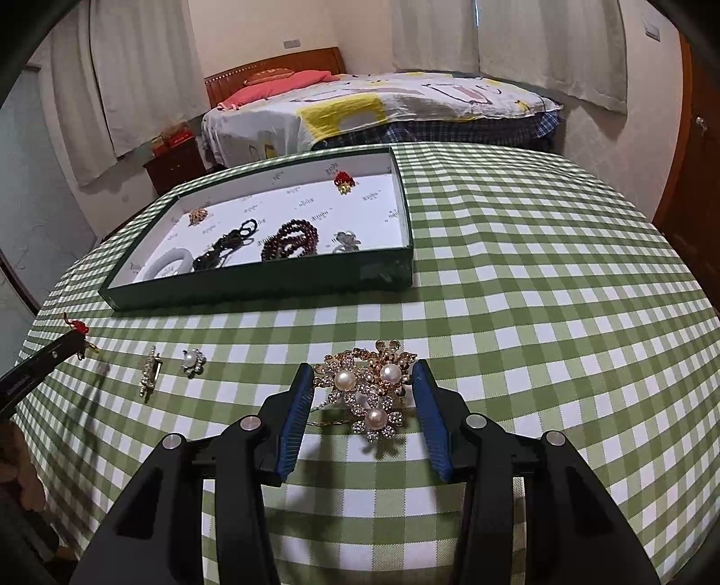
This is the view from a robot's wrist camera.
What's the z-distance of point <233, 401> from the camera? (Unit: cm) 14.7 cm.
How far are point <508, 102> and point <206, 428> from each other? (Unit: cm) Best guess: 132.8 cm.
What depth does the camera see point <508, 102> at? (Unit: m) Looks like 0.809 m.
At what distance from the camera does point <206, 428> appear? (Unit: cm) 13.5 cm or so.
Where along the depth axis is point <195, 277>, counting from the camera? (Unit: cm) The camera is 18.2 cm from point <195, 277>.
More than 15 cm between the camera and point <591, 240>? yes
